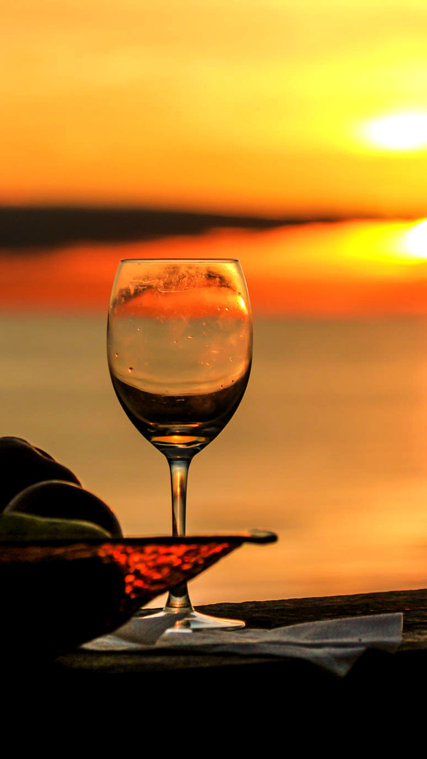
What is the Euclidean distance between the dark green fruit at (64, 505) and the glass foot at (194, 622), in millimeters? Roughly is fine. roughly 122 mm
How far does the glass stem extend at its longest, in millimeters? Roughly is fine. roughly 86 mm
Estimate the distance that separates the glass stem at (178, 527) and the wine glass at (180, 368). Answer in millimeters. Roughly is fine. roughly 91 mm
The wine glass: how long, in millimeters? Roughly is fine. roughly 208 mm
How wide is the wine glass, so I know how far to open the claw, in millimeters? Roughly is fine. roughly 80 mm
